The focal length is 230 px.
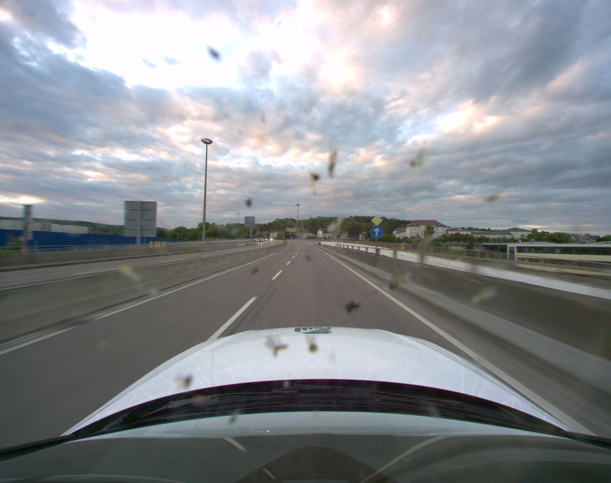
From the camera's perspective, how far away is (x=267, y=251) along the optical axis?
3088 centimetres

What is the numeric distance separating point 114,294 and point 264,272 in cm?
612

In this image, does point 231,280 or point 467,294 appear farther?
point 231,280

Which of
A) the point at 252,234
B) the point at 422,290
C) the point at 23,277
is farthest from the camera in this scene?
the point at 252,234

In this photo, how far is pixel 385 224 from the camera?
11.8 m

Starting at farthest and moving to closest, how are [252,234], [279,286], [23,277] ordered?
[252,234] → [23,277] → [279,286]

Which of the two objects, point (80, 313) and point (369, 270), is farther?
point (369, 270)

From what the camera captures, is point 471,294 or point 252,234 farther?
point 252,234

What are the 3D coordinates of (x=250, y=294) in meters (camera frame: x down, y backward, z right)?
(1.59, -6.76, -1.76)

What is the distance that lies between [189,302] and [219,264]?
836 centimetres

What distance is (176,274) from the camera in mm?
9572

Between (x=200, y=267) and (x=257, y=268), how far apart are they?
307 centimetres

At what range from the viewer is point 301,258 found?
21.2m

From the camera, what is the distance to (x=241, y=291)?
23.8ft

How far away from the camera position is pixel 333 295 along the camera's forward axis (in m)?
6.52

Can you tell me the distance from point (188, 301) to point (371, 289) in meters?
5.34

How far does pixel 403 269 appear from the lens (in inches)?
323

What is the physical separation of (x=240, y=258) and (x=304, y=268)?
753cm

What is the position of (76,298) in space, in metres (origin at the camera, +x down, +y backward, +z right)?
(1.38, -5.45, -5.56)

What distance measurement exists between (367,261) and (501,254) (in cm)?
1605

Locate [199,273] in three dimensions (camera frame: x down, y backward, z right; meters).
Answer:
(1.54, -10.83, -5.24)

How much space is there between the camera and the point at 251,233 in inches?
2635

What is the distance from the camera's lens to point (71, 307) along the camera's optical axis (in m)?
5.10
